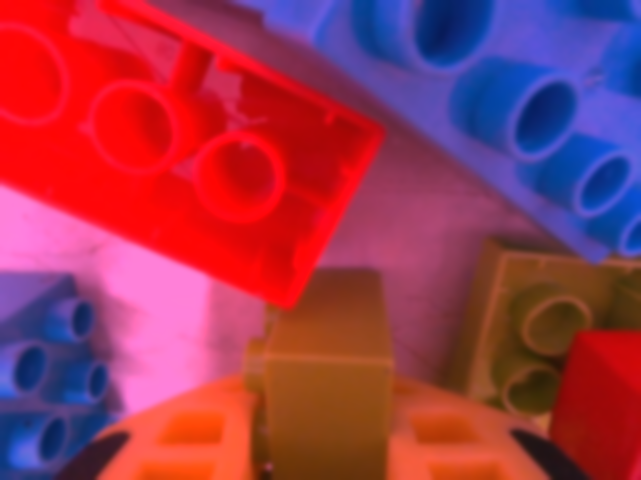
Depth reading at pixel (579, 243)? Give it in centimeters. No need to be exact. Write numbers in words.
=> six centimetres
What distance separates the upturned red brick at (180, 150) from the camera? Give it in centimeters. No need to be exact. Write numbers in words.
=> six centimetres
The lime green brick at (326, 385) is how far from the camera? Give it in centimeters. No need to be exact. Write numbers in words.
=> six centimetres
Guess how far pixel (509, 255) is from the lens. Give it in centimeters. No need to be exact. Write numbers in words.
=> seven centimetres
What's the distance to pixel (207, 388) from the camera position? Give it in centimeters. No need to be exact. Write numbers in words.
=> eight centimetres
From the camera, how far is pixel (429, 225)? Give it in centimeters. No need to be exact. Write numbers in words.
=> eight centimetres
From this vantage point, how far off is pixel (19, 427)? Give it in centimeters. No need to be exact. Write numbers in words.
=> seven centimetres
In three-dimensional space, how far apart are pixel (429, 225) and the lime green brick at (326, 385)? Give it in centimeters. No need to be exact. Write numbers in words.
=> four centimetres
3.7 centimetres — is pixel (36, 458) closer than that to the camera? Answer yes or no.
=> no
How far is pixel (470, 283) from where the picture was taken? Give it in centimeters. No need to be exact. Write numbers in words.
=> nine centimetres
